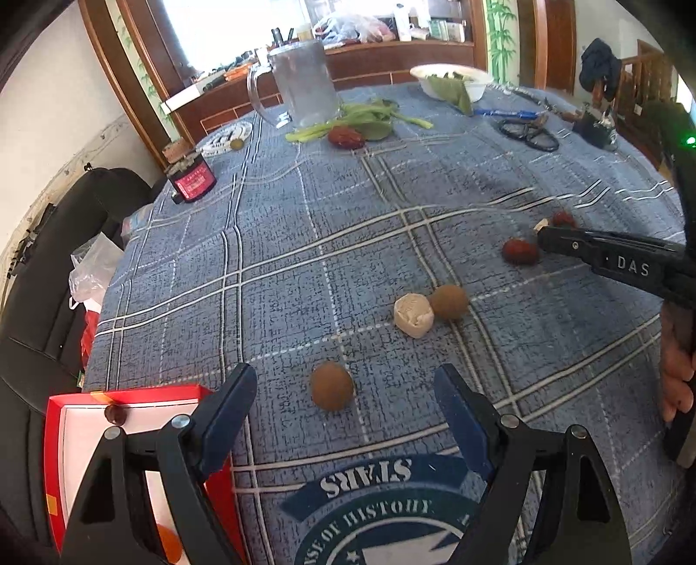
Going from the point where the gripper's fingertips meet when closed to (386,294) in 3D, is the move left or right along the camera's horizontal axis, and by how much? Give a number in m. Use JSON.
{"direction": "right", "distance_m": 0.027}

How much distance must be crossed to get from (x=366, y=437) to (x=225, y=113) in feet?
3.733

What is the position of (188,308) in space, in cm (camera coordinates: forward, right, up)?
(20.8, -13.8, -1.2)

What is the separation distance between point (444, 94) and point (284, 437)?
476 millimetres

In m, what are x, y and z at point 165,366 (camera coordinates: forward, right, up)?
(0.180, -0.148, -0.060)

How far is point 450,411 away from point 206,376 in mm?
161

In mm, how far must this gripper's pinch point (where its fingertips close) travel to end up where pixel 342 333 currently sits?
37

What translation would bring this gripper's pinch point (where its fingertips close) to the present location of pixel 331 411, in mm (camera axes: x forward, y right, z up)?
(12, -7, -32)

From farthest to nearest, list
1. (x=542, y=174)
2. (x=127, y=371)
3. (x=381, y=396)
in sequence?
(x=542, y=174) → (x=127, y=371) → (x=381, y=396)

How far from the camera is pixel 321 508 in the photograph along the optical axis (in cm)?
11.1

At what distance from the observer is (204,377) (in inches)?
6.64

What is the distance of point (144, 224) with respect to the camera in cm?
31.0

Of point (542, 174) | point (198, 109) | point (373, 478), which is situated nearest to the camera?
point (373, 478)

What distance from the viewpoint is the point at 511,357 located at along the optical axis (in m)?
0.134

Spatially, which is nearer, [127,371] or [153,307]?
[127,371]

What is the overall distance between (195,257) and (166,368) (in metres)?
0.118

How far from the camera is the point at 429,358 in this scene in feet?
0.485

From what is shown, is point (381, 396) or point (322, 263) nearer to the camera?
point (381, 396)

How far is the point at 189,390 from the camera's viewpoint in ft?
0.442

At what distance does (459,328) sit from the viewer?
0.500 feet

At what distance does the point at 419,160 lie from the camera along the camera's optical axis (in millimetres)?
246

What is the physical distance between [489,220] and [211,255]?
0.825 feet

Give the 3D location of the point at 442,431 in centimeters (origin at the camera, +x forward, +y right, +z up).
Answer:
(12.4, 5.2, -7.3)

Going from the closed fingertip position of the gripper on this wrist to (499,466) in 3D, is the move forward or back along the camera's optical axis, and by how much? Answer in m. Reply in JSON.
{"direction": "back", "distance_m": 0.077}

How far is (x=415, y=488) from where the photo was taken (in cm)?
10.9

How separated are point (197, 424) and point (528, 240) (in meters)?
0.232

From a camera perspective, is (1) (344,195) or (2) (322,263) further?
(1) (344,195)
